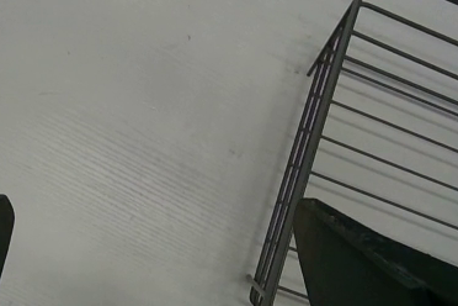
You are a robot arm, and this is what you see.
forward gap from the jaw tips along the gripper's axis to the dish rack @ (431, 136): 18.9 cm
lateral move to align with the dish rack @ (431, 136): 22.7 cm right
